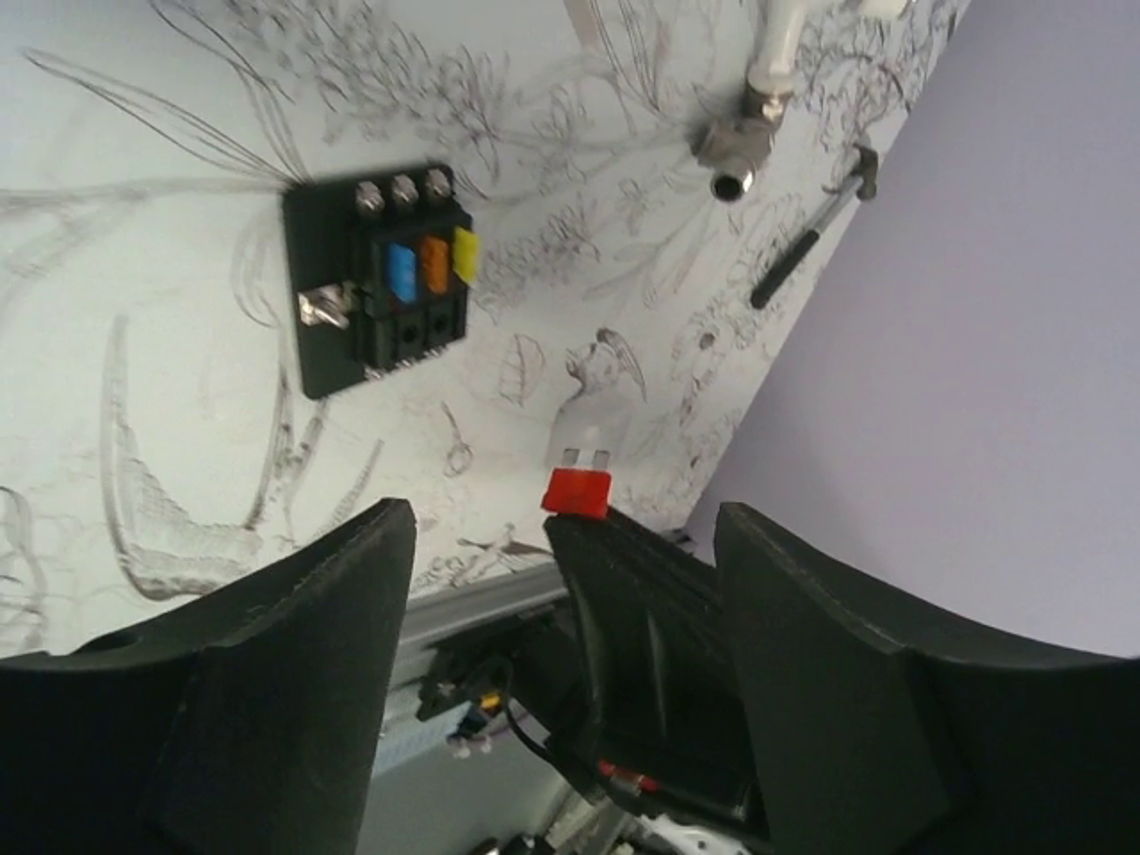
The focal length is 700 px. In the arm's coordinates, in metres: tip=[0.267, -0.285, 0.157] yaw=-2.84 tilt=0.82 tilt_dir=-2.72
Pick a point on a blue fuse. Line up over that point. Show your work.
Blue fuse: at (401, 259)
Spot straight below the gripper: (205, 257)
Error right in the image ≈ 0.053 m
Error up in the image ≈ -0.013 m
Image right, in the arm's axes = (cos(yaw), sin(yaw)) = (cos(-2.84), sin(-2.84)) = (-0.955, -0.297)
Image up, in the arm's axes = (-sin(yaw), cos(yaw)) = (0.297, -0.955)
Move = error right * image right + error up * image up = 0.053 * (-0.955, -0.297) + (-0.013) * (0.297, -0.955) = (-0.054, -0.003) m
Target = tip + move = (0.267, -0.285) + (-0.054, -0.003) = (0.213, -0.288) m
Length of the move = sqrt((-0.054)^2 + (-0.003)^2) = 0.054 m
Lined up to begin with (within 0.02 m)? 0.054 >= 0.02, so no
